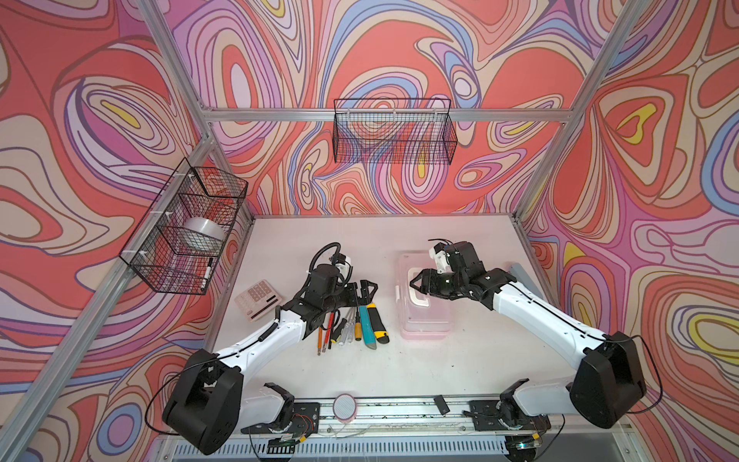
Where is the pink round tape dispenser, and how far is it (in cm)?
(345, 408), 71.5 cm
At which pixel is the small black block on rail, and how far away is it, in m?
(443, 408), 0.764 m
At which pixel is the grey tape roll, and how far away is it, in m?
(201, 226), 0.755 m
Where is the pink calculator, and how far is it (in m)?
(258, 299), 0.951 m
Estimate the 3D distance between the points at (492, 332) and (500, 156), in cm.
65.1
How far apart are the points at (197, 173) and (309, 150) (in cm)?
38.2
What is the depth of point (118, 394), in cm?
61.6
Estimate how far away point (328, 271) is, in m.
0.665
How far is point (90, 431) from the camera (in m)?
0.553
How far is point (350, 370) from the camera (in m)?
0.841
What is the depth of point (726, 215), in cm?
53.1
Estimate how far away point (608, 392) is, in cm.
40.9
